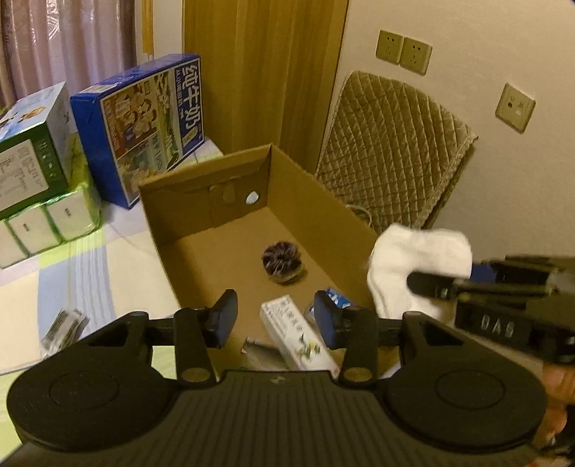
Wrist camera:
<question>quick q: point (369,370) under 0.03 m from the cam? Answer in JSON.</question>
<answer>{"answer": false}</answer>
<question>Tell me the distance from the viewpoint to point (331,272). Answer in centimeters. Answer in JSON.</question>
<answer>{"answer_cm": 40.4}</answer>
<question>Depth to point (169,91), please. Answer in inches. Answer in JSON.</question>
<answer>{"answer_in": 17.5}</answer>
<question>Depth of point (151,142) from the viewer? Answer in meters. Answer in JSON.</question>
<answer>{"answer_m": 0.456}</answer>
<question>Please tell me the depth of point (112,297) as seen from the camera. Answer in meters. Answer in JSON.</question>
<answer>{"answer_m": 0.338}</answer>
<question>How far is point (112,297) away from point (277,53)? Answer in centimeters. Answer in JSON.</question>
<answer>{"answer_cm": 69.1}</answer>
